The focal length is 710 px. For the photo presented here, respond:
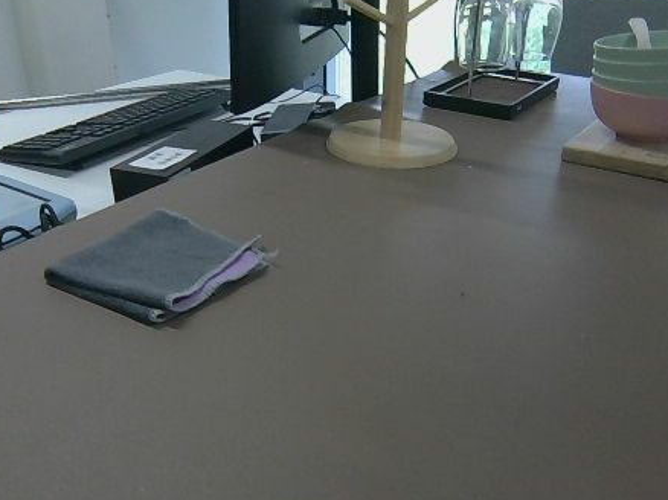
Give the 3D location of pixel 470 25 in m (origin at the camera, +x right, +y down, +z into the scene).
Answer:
(0.199, -0.327, 1.057)

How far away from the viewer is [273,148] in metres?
0.830

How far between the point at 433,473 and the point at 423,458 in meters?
0.012

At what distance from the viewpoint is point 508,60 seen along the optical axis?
44.69 inches

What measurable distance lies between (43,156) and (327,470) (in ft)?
2.691

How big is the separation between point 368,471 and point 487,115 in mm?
687

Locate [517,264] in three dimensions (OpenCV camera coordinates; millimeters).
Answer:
(148, 12, 568)

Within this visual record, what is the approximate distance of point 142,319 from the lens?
0.492 m

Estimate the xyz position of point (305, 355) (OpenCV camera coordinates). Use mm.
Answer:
(-18, 68, 452)

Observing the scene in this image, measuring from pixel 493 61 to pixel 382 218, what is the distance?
58.5 cm

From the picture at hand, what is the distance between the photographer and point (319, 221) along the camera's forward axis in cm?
64.4

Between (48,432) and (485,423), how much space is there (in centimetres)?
24.2

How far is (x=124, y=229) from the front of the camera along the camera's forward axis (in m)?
0.594

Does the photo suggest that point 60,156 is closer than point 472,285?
No

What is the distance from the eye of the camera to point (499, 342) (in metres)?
0.465

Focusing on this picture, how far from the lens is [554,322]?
48.9cm

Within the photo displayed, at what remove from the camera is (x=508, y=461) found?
0.364 m

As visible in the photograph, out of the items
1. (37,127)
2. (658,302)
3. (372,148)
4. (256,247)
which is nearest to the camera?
(658,302)

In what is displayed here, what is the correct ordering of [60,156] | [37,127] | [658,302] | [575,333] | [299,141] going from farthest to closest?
[37,127], [60,156], [299,141], [658,302], [575,333]

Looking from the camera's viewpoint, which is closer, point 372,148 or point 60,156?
point 372,148

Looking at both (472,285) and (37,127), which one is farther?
(37,127)

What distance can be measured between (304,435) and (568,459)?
141 millimetres

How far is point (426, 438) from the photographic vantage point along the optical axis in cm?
38.0
